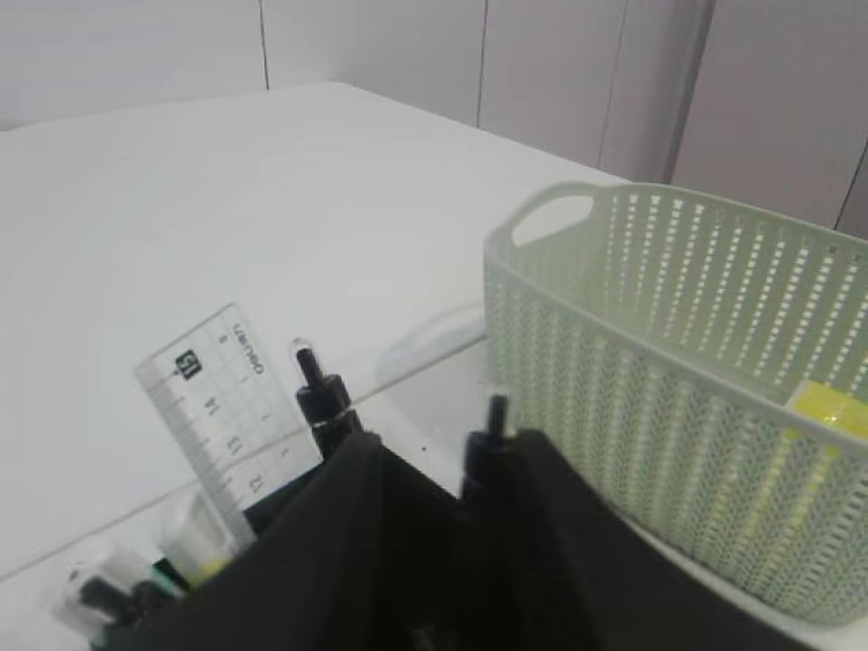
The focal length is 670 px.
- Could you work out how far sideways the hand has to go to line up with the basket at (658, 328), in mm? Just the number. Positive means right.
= +127
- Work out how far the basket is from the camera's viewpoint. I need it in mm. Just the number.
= 390
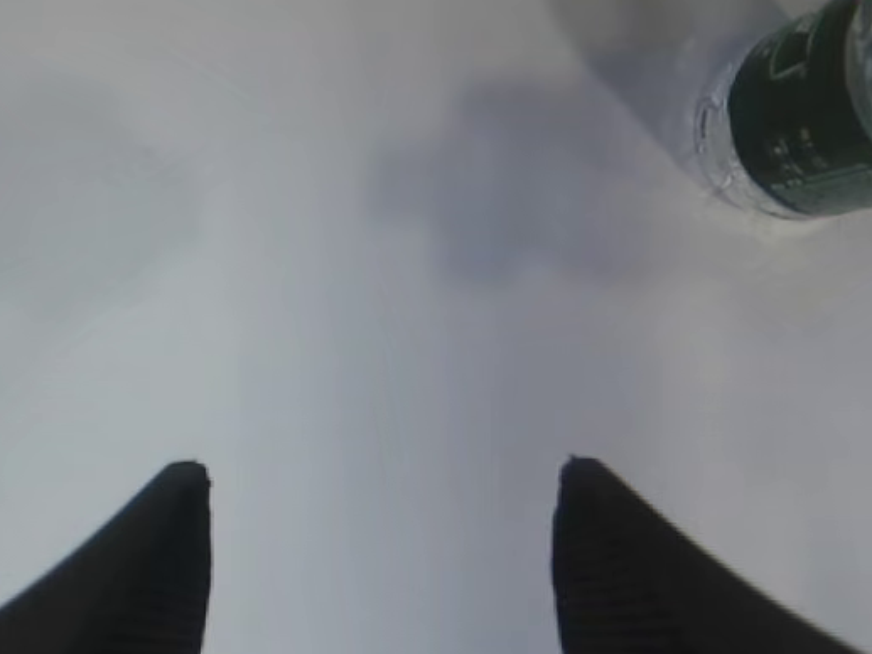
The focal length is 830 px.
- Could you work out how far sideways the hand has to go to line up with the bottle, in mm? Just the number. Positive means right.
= +107
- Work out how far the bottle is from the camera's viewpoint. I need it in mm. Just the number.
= 213
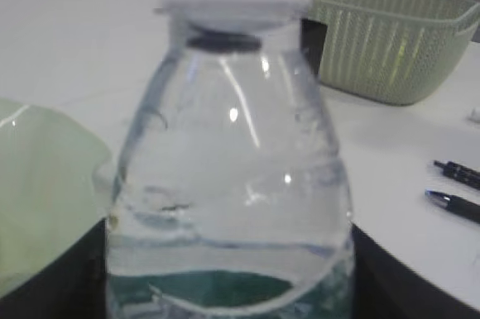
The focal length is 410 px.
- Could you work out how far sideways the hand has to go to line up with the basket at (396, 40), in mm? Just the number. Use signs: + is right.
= +176
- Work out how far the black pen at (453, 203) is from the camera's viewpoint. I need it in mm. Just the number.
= 292
